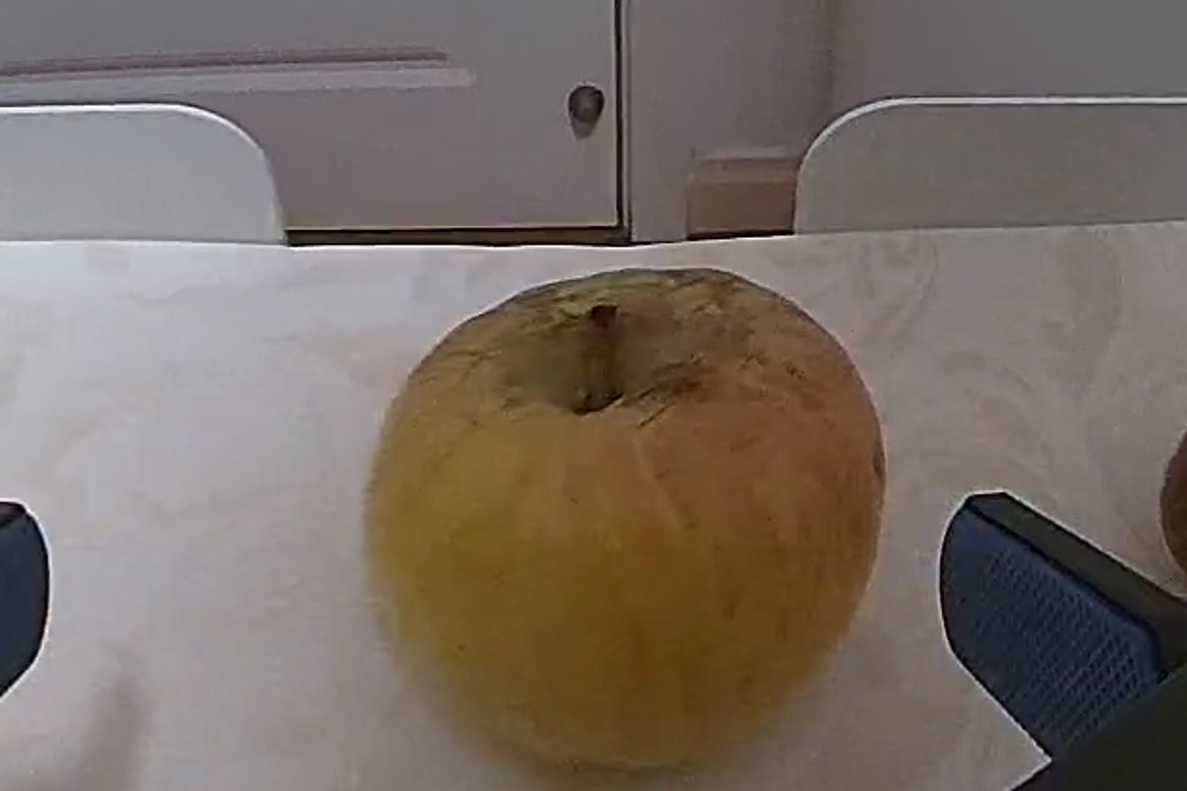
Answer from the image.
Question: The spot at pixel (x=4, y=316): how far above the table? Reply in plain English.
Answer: Its height is 0.0 in.

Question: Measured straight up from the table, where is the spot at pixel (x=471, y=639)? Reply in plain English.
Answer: It's 1.6 in up.

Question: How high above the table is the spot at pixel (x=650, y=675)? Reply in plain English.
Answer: It's 1.6 in up.

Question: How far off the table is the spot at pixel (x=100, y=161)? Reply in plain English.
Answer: Its height is 0.9 in.

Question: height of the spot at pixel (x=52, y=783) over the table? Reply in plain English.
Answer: It's 0.0 in up.

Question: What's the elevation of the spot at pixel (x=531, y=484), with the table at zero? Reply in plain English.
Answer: It's 2.2 in up.

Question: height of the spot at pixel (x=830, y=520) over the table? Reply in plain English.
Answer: It's 2.0 in up.

